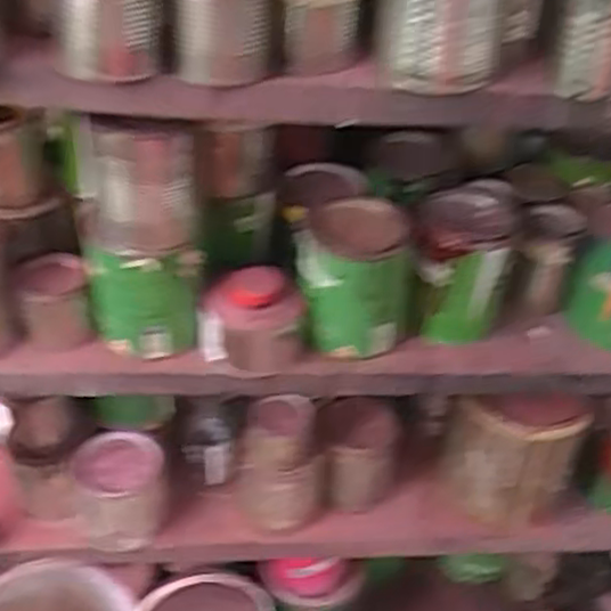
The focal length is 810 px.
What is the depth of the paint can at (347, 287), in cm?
80.5
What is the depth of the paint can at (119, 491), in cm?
94.0
